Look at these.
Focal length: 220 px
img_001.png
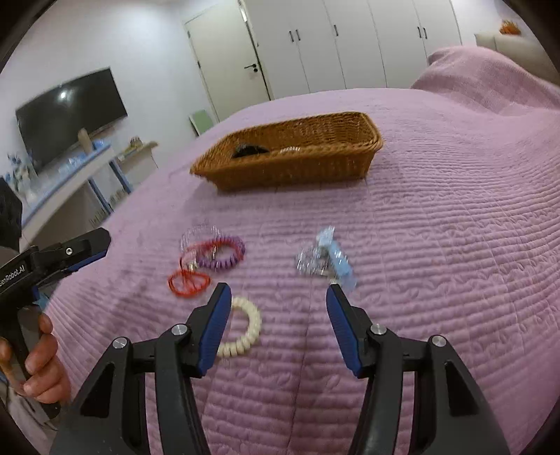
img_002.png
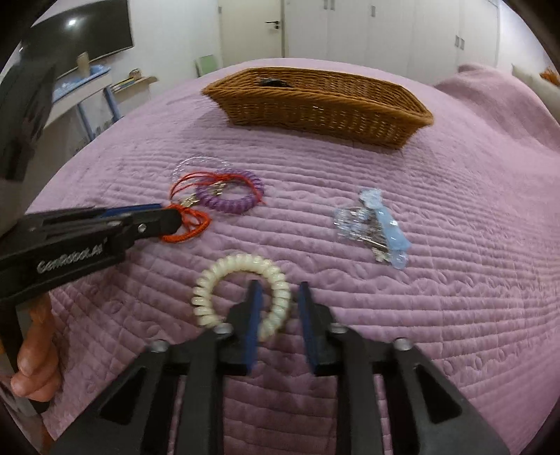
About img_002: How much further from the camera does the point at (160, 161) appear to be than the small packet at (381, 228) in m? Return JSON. {"result_m": 0.075}
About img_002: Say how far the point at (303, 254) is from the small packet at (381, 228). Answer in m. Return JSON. {"result_m": 0.059}
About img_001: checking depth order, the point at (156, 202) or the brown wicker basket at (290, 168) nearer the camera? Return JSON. {"result": "brown wicker basket at (290, 168)"}
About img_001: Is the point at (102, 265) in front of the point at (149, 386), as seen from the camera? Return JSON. {"result": false}
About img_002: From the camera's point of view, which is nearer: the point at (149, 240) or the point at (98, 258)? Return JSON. {"result": "point at (98, 258)"}
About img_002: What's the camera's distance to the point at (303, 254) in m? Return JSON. {"result_m": 0.136}
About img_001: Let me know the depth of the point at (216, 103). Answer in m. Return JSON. {"result_m": 2.482}
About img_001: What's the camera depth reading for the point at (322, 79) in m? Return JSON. {"result_m": 1.620}
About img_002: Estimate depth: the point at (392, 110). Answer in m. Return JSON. {"result_m": 0.165}
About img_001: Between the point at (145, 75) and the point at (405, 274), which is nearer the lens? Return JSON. {"result": "point at (405, 274)"}
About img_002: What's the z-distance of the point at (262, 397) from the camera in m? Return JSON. {"result_m": 0.083}
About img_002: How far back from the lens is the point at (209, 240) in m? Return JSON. {"result_m": 0.143}
